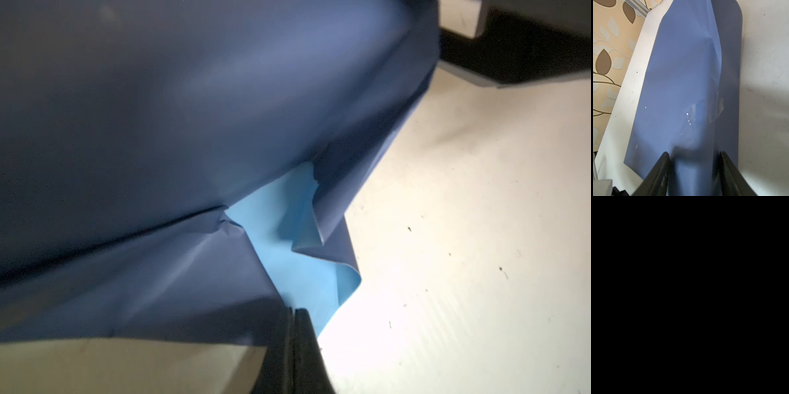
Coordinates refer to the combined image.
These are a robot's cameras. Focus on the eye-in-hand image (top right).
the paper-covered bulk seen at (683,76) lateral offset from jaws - 1.0 cm left
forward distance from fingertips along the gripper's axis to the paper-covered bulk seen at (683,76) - 4.7 cm
